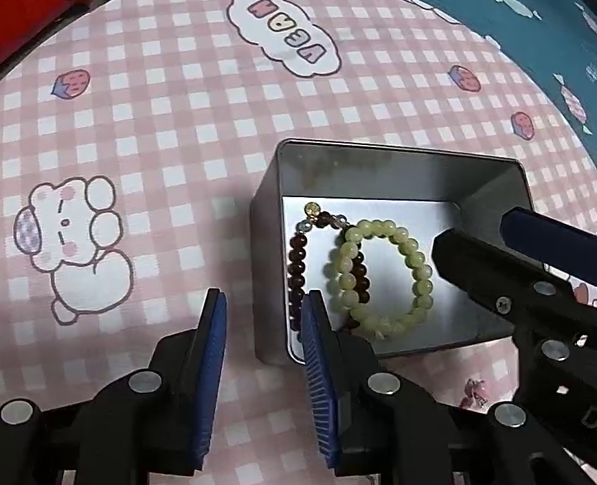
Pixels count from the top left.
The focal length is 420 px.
Point <229, 257> closer than point <482, 84>? Yes or no? yes
Which of these is closer to the viewer: point <277, 304> or point <275, 401>? point <277, 304>
is point <422, 218> nearer to camera compared to the silver metal tin at pixel <400, 166>
Yes or no? no
Distance of point <304, 429> from the lens in centimeters? 21.2
please estimate depth for point <142, 311>
Give it in centimeters. 20.6
How far are point <229, 257> and the silver metal tin at pixel <400, 166> from each other in centimeters? 10.2
